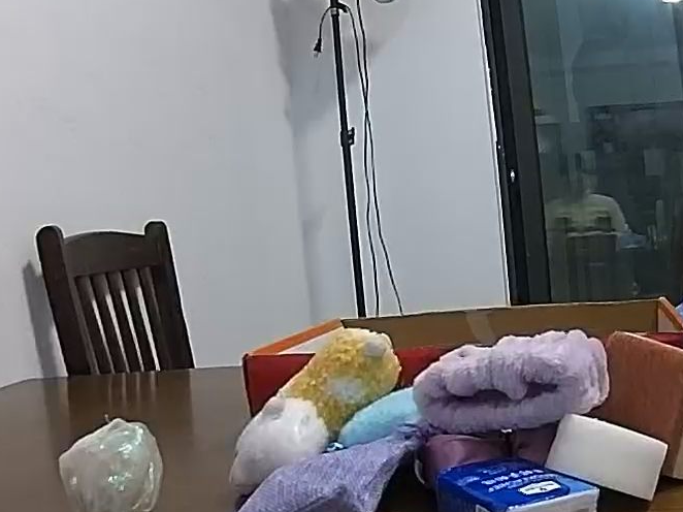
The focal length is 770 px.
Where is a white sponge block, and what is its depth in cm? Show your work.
Location: (606, 454)
Endpoints: (555, 437), (659, 474)
Apparent size = √((659 - 555)² + (474 - 437)²) = 110 px
Physical size ≈ 5.6 cm
Depth = focal length × physical size / apparent size = 770 × 5.6 / 110 = 39.2 cm
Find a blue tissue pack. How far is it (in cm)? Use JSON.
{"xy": [515, 506], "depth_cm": 34.1}
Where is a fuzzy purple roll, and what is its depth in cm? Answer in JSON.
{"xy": [510, 385], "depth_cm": 39.5}
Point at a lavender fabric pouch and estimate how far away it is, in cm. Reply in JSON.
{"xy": [310, 504], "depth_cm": 34.1}
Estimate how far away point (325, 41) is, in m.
2.048
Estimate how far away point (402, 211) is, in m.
2.152
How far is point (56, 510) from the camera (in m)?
0.466
